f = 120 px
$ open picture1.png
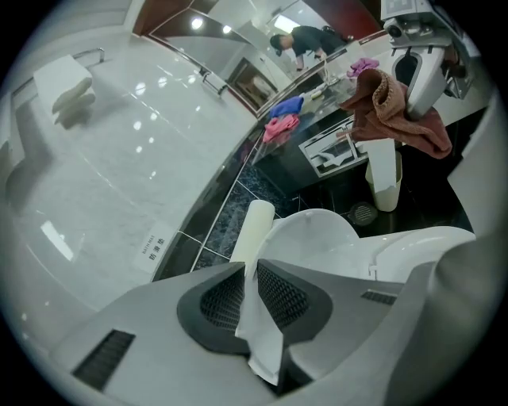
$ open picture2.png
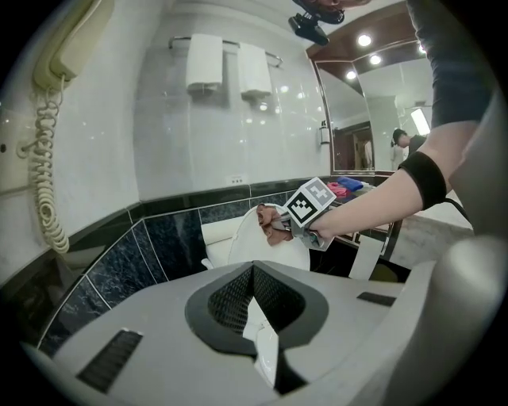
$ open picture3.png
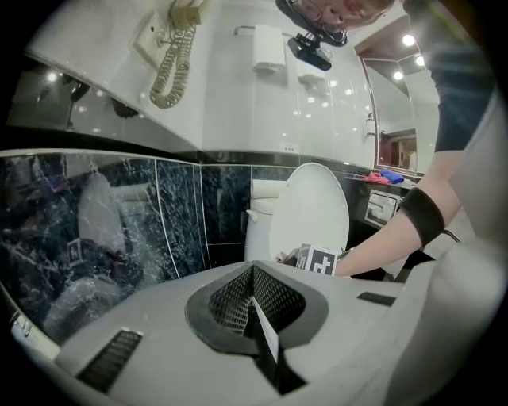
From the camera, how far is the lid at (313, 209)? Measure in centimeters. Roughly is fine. about 41 cm
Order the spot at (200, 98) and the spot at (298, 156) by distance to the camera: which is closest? the spot at (200, 98)
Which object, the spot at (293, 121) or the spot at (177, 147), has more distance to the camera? the spot at (293, 121)
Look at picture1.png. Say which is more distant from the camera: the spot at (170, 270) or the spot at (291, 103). the spot at (291, 103)
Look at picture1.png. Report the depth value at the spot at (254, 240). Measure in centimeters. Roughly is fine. about 29 cm
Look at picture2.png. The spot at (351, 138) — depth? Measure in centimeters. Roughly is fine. about 71 cm
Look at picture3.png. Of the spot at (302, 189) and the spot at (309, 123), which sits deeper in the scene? the spot at (309, 123)
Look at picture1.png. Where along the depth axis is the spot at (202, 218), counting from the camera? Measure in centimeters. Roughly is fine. about 28 cm
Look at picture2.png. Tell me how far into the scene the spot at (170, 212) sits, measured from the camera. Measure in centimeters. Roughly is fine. about 42 cm
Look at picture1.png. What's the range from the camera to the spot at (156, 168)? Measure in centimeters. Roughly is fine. about 23 cm
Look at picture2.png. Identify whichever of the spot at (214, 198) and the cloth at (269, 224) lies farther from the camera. the spot at (214, 198)
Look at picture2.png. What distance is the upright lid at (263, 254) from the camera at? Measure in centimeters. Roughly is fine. about 39 cm
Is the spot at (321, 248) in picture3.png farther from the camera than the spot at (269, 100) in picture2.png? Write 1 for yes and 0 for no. 0
